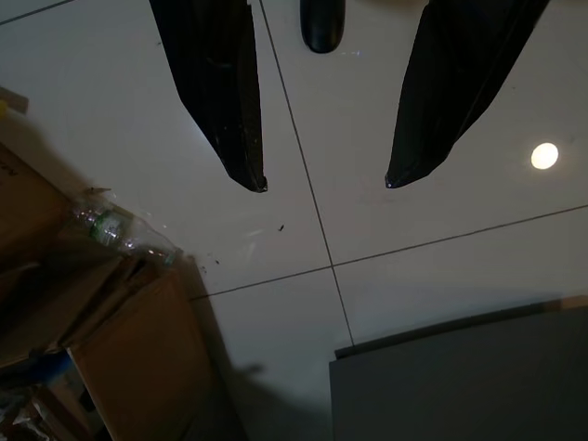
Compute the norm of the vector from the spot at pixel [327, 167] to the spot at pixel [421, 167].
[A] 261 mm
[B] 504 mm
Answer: [B] 504 mm
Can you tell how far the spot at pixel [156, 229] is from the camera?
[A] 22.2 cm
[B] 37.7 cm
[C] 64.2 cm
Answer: [C] 64.2 cm
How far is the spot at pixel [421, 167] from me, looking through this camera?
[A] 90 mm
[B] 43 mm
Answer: [A] 90 mm
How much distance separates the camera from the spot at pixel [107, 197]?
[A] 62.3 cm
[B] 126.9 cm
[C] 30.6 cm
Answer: [A] 62.3 cm
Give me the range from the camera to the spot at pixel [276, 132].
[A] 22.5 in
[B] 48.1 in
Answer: [A] 22.5 in
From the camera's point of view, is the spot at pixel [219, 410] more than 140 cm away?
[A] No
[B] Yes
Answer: [A] No
